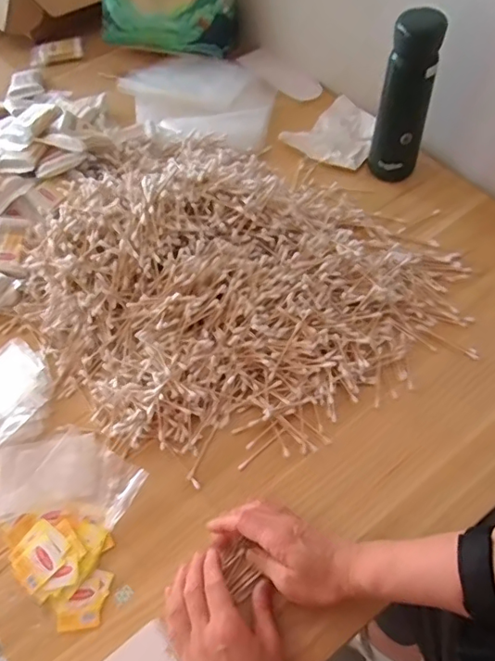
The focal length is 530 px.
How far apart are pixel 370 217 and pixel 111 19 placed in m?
0.542

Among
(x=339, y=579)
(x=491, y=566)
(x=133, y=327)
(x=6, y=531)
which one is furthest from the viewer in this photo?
(x=133, y=327)

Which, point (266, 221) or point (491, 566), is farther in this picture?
point (266, 221)

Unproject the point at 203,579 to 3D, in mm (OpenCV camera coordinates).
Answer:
(-38, 215, 434)

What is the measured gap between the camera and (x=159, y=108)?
0.825m

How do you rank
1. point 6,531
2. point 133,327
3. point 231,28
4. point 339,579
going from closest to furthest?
1. point 339,579
2. point 6,531
3. point 133,327
4. point 231,28

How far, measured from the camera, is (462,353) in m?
0.567

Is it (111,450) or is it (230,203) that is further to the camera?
(230,203)

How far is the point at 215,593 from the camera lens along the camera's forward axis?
416 mm

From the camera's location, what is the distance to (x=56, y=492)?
1.652 feet

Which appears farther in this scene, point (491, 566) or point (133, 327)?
point (133, 327)

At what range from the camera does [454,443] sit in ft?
1.716

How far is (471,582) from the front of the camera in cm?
34.9

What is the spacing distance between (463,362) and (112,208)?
1.348ft

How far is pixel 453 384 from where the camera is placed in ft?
1.815

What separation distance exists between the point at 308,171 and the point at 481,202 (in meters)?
0.222

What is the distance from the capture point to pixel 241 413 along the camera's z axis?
0.549 metres

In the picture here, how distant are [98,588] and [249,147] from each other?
584 millimetres

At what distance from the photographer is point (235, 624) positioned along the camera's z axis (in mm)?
401

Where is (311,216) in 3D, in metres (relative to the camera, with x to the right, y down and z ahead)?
(0.079, -0.138, 0.670)

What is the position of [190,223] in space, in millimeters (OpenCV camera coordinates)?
(-64, -117, 601)

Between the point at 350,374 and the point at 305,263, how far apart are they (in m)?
0.133

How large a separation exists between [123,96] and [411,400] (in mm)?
627
